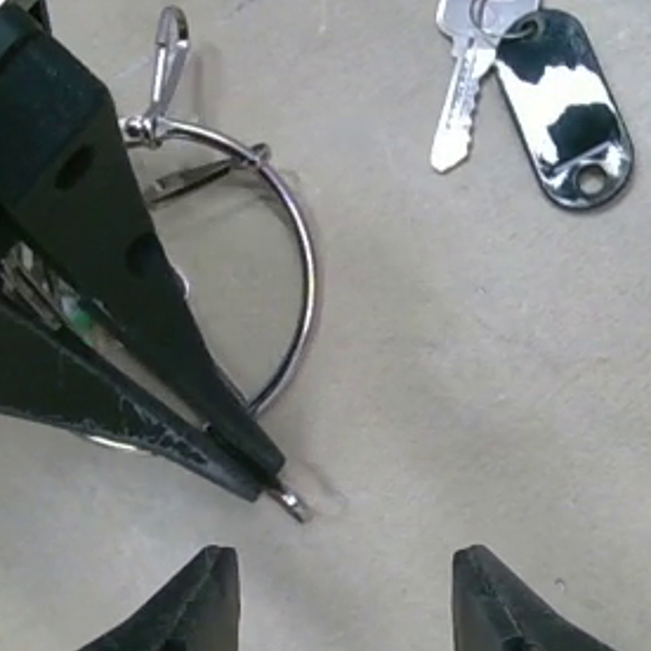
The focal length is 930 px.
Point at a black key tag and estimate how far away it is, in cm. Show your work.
Pixel: (567, 116)
Edge pixels: (520, 128), (610, 92)
Apparent span = sqrt((610 - 520)**2 + (128 - 92)**2) = 97 px
Physical span ~ 2.2 cm
Depth = focal length * physical span / apparent span = 930 * 2.2 / 97 = 21.1 cm
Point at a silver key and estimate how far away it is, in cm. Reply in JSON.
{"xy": [472, 17], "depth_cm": 22.5}
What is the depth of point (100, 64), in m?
0.26
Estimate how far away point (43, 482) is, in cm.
25.4
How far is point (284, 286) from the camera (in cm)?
23.6
